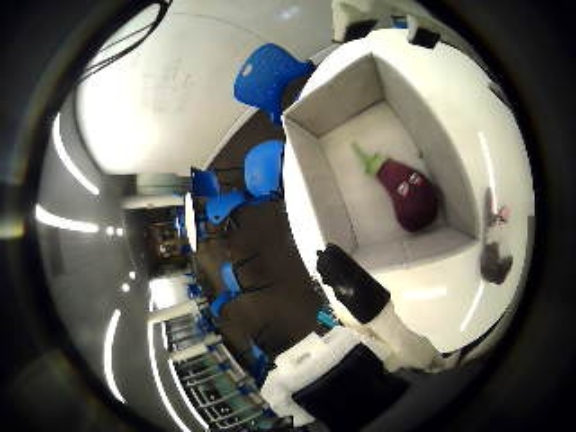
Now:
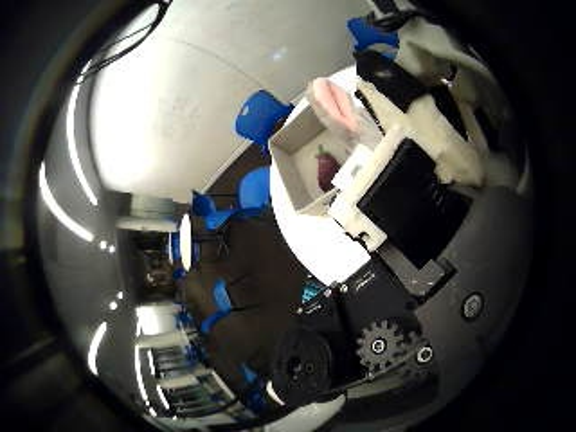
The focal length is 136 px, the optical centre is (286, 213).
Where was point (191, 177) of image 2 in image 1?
[191, 150]
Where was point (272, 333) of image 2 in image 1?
[279, 313]
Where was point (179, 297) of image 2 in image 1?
[190, 268]
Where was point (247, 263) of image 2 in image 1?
[255, 243]
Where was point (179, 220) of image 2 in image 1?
[184, 194]
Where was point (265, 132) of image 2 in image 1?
[274, 96]
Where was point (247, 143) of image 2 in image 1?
[251, 110]
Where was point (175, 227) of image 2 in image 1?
[182, 201]
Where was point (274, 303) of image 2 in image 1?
[282, 285]
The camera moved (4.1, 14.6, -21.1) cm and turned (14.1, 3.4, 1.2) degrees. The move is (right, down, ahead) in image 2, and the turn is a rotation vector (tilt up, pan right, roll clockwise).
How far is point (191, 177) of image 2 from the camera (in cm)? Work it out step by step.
In image 1: (191, 150)
Lens distortion: too large to triangulate
Depth by eye ≈ 271.1 cm
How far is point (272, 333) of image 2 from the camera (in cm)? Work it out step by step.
In image 1: (279, 313)
Lens distortion: too large to triangulate
Depth by eye ≈ 154.3 cm
